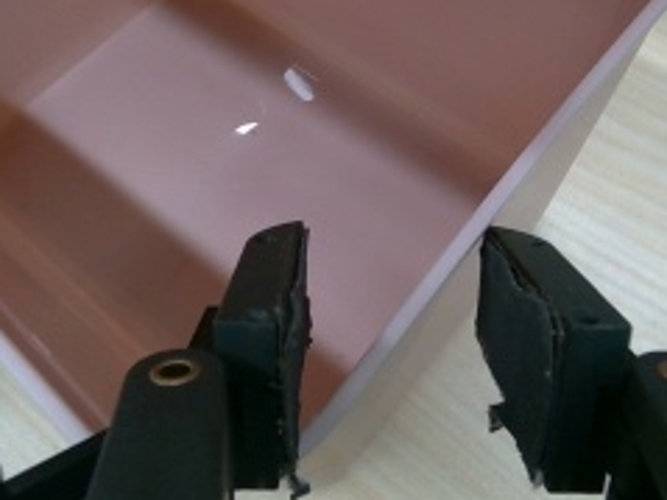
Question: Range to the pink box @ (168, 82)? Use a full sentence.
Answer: Seen from the camera, the pink box @ (168, 82) lies at a depth of 27 cm.

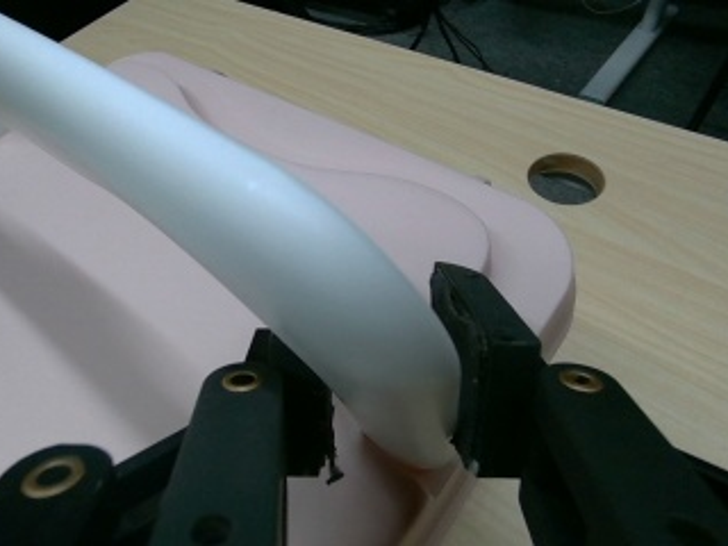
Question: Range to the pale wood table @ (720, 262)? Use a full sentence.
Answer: Seen from the camera, the pale wood table @ (720, 262) lies at a depth of 29 cm.

